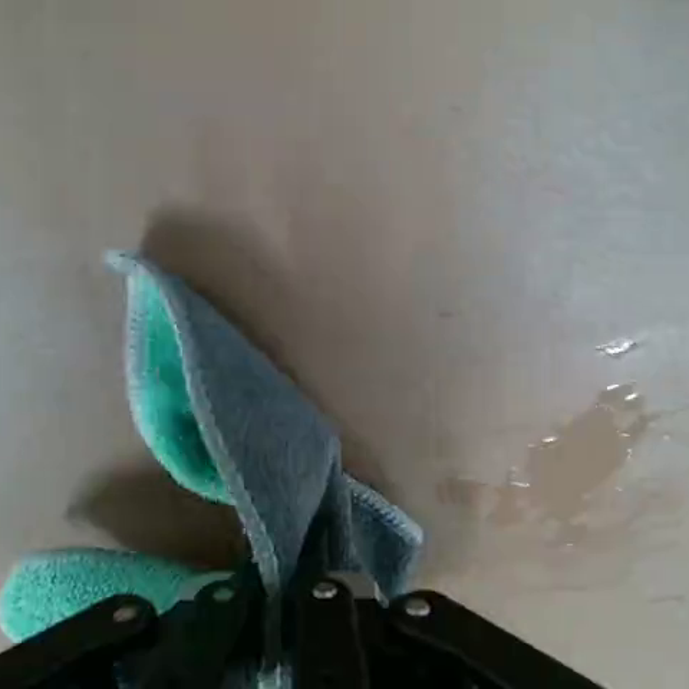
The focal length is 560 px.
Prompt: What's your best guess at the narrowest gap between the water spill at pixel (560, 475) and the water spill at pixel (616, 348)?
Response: About 1.0 cm.

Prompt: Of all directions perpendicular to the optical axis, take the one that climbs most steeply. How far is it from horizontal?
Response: About 27°.

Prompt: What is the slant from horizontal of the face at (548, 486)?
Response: About 0°.

